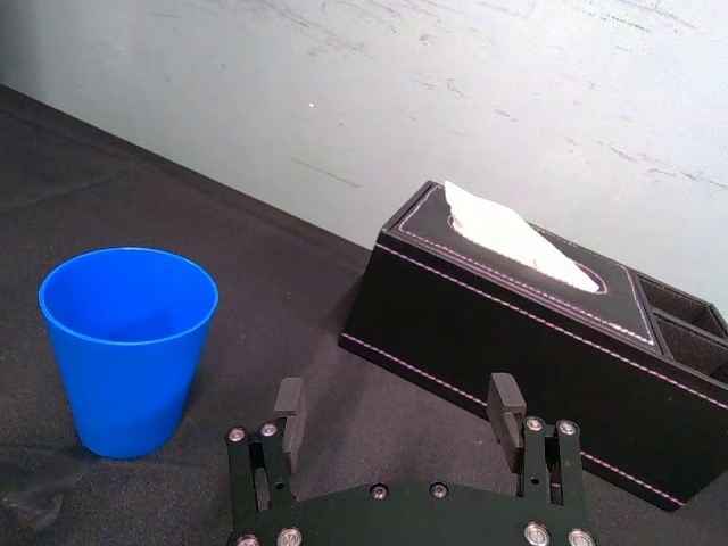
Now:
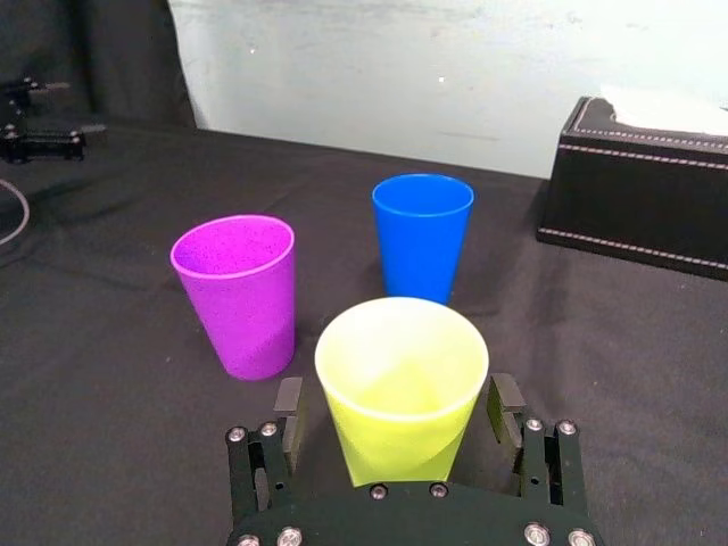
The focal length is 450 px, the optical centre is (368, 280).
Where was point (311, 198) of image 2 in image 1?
[67, 217]
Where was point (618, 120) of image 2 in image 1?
[454, 225]
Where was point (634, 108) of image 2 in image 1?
[470, 219]
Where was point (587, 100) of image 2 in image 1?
[432, 187]
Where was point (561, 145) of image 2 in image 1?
[378, 243]
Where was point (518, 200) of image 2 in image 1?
[338, 279]
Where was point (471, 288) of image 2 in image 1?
[220, 412]
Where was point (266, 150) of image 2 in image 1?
[49, 129]
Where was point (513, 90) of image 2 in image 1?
[382, 140]
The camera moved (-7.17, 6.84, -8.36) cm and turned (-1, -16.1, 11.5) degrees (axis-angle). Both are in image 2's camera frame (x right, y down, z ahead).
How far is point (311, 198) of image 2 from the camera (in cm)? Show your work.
Same point in image 1: (67, 217)
Lens distortion: small
Corrected for the turn = (67, 217) rotated by (1, 16.1, -11.5) degrees = (218, 260)
Shift in x = 218 - 311 = -93 px
Pixels from centre = 218 - 368 = -150 px
Depth = (focal length × move right - pixels from centre × move ahead) / shift = (450 × (-7.17) - (-150) × (-8.36)) / (-93) = (-3226.5 - 1254) / (-93) = -4480.5 / (-93) = 48.2 cm
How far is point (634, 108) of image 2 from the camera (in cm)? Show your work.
Same point in image 1: (470, 219)
Lens distortion: small
Corrected for the turn = (470, 219) rotated by (1, 16.1, -11.5) degrees = (598, 169)
Shift in y = 169 - 108 = 61 px
Pixels from centre = 169 - 280 = -111 px
Depth = (focal length × move down - pixels from centre × move ahead) / shift = (450 × 6.84 - (-111) × (-8.36)) / 61 = (3078 - 927.96) / 61 = 2150.04 / 61 = 35.2 cm
